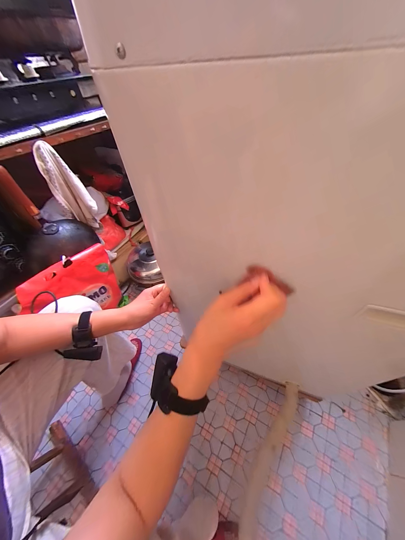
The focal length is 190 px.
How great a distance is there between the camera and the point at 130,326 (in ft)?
1.460

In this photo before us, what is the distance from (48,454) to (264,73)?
3.577 feet

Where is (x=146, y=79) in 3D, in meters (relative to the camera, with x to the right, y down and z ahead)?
(-0.061, -0.207, 0.207)

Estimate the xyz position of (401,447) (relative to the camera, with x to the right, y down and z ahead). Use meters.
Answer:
(0.628, 0.560, 0.599)

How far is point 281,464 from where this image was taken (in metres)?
0.613

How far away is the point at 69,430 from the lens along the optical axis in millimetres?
699

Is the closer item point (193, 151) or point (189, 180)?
point (193, 151)

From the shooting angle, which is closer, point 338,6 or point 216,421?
point 338,6

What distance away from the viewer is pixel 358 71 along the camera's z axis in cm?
27.0

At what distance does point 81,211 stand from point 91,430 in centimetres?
82.6

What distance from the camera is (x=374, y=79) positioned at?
0.908 ft

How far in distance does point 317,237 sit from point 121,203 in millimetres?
947

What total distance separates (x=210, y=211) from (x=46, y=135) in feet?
1.996

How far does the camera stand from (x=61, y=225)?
0.691 m

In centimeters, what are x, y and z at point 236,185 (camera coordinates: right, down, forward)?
(7.8, -19.6, 44.2)

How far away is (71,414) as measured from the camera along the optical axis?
2.378 ft

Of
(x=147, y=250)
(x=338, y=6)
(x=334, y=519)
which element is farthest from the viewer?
(x=147, y=250)

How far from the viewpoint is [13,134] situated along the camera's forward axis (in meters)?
0.549

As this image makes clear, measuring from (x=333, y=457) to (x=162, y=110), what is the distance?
1012 millimetres

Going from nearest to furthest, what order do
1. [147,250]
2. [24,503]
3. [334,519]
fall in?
[24,503], [334,519], [147,250]

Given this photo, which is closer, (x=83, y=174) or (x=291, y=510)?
(x=291, y=510)

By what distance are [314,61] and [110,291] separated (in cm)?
90.2

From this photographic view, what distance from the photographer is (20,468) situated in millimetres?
350
